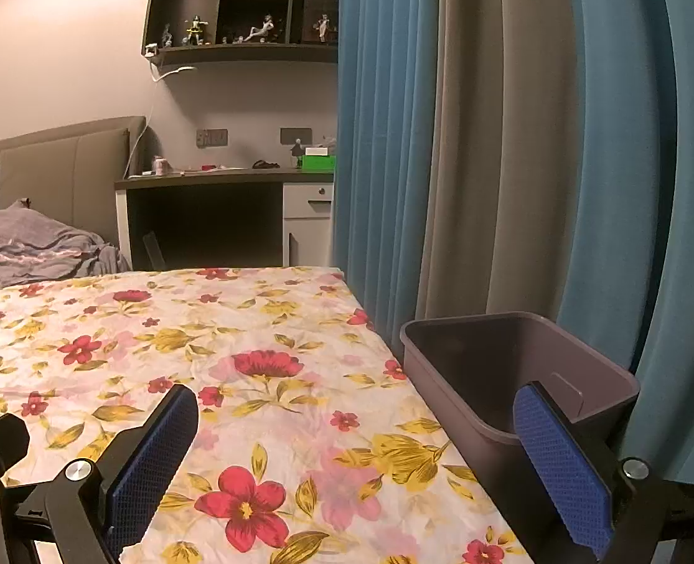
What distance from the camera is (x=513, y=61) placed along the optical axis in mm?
440

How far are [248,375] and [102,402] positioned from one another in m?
0.17

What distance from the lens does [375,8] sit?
94.4 centimetres

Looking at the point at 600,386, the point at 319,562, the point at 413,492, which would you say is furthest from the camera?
the point at 600,386

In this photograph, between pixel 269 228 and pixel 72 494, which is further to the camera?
pixel 269 228

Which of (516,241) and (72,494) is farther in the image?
(516,241)

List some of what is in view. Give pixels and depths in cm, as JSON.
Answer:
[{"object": "grey rectangular plastic bin", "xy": [487, 368], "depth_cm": 51.7}]

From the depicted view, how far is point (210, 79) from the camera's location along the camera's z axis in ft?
5.81

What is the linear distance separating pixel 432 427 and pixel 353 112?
1151 millimetres

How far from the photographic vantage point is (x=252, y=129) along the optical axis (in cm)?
192.2

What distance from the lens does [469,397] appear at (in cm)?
52.1

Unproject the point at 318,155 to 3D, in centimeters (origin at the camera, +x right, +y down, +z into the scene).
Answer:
(-13.9, -60.6, 178.5)

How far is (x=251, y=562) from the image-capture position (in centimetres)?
19.7

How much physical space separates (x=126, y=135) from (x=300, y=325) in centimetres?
168.6

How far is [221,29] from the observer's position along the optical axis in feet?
4.99

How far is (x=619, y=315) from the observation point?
370mm

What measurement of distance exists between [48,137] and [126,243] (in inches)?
37.81

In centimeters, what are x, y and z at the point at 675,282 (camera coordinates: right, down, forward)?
(32.2, 0.0, 27.6)
